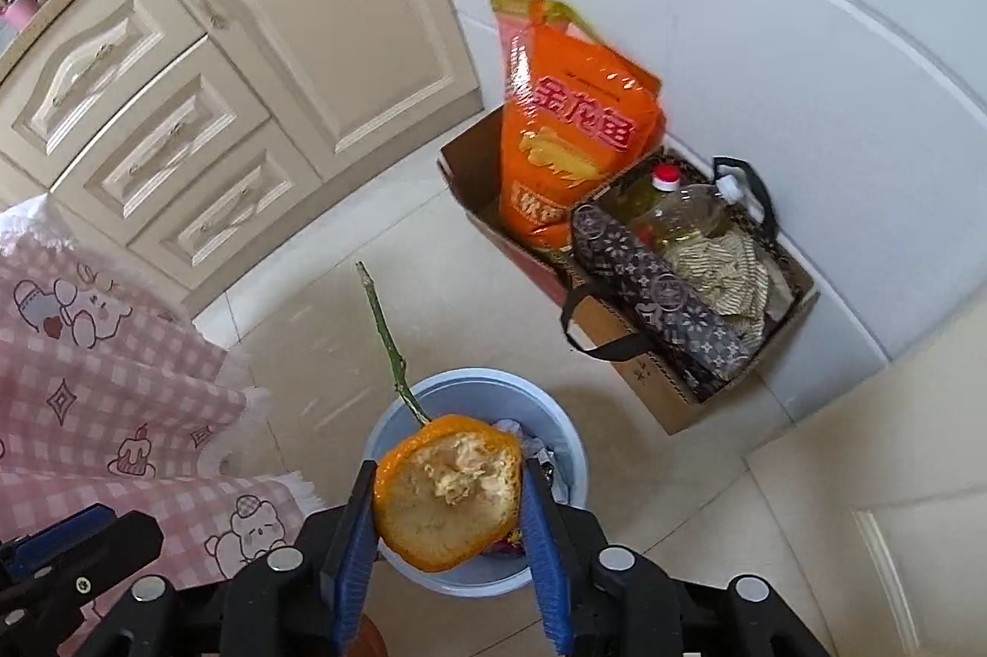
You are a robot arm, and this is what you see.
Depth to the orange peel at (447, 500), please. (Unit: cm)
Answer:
Looks like 10.9 centimeters.
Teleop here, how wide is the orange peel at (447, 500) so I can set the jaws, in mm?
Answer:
About 41 millimeters across.
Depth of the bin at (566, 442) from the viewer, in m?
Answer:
It's roughly 0.477 meters from the lens.
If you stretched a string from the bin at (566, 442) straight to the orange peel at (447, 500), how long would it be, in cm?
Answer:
39.2 centimeters
